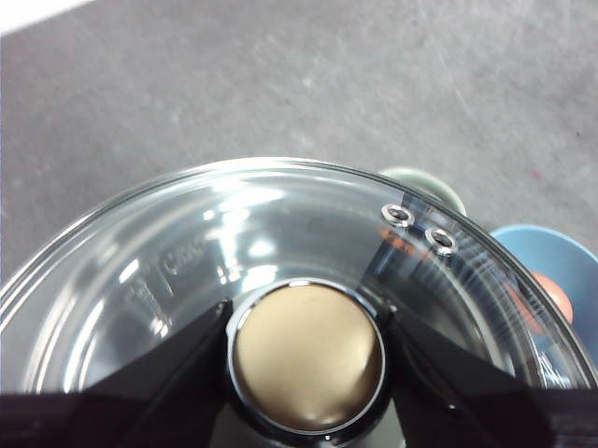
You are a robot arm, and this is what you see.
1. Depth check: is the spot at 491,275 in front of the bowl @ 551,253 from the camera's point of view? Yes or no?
yes
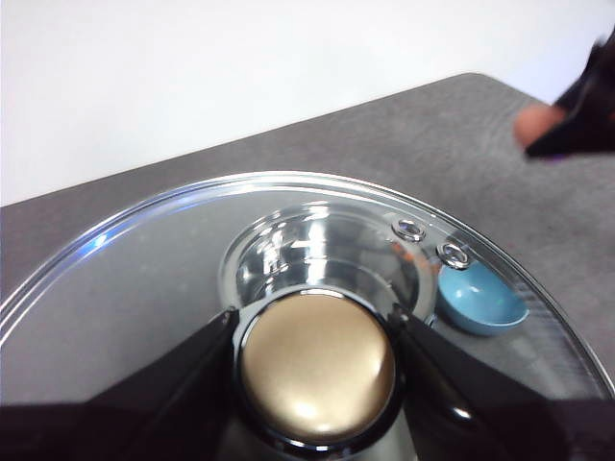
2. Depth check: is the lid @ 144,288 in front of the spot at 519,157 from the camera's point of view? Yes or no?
yes
